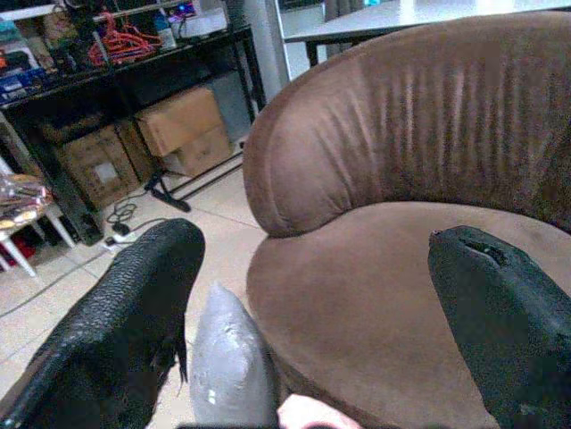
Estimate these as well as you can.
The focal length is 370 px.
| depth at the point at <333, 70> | 85 centimeters. |
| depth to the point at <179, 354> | 8 centimeters. |
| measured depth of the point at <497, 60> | 72 centimeters. |
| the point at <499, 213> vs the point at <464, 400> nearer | The point at <464, 400>. |
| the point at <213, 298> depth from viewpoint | 77 centimeters. |
